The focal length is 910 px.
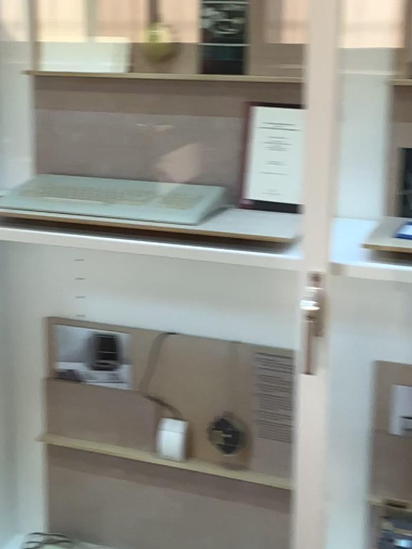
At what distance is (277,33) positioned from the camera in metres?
1.93

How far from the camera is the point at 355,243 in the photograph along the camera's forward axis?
190cm

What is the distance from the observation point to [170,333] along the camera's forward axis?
224cm

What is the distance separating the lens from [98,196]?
6.50ft

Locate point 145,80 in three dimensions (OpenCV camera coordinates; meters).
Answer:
(-0.14, -0.44, 2.03)

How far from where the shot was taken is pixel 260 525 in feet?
7.42

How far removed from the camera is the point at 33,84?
7.05ft

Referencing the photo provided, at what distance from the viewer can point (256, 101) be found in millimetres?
1974

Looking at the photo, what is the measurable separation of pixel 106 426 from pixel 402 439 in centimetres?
74

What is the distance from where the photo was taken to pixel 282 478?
2183 millimetres

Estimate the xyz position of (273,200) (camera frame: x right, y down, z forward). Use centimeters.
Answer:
(15, -16, 197)

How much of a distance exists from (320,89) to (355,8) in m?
0.23

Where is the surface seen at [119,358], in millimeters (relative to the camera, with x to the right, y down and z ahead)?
(-217, 210, 2297)

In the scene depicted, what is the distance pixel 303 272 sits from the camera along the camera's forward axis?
1.75m
